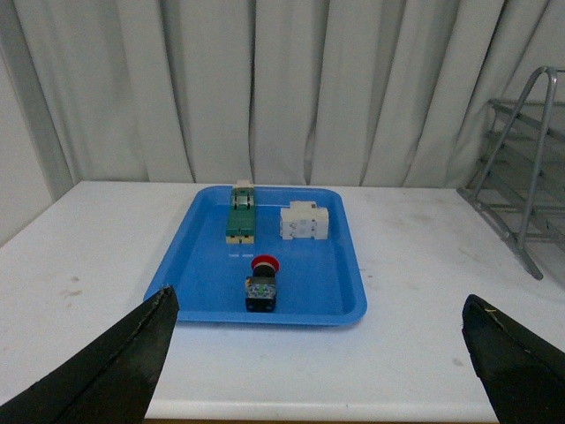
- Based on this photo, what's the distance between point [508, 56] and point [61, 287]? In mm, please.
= 773
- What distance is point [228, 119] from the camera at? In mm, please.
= 643
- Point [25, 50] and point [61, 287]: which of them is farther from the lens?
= point [25, 50]
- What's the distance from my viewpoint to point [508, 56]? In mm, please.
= 580
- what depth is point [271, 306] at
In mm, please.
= 428
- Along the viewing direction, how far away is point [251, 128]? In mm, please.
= 661
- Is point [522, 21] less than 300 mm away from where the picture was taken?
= no
